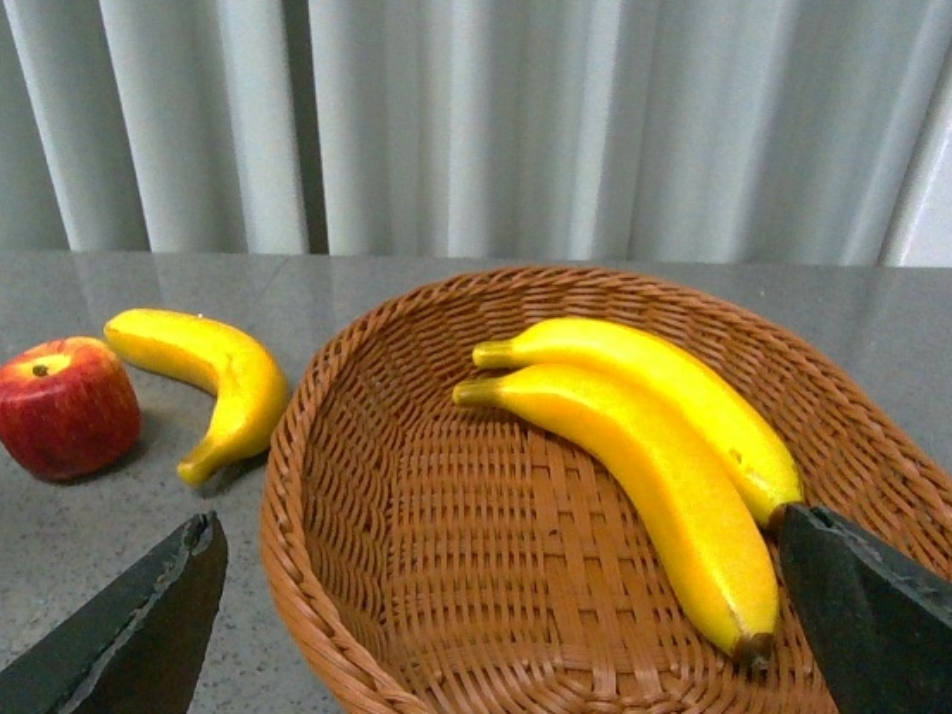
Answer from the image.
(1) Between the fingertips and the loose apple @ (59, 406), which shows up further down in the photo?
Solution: the fingertips
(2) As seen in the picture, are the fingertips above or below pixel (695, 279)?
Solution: below
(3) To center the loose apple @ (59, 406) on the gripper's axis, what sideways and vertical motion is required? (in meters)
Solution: 0.186 meters to the left and 0.110 meters down
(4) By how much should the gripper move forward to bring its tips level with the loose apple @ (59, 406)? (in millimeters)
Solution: ~201 millimeters
